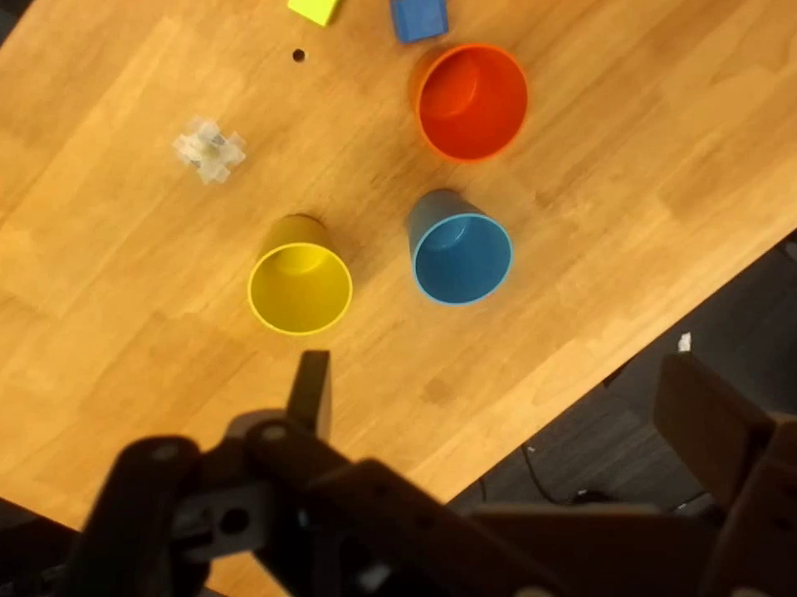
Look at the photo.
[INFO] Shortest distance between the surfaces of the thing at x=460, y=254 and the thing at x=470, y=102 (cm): 3.3
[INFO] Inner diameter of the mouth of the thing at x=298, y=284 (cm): 7.1
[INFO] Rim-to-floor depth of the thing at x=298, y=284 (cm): 8.1
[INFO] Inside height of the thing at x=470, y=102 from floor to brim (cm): 7.8
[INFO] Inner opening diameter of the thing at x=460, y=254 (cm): 7.3
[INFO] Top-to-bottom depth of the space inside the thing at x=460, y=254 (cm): 8.2
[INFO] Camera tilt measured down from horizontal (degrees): 59
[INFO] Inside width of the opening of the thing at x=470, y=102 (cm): 7.2
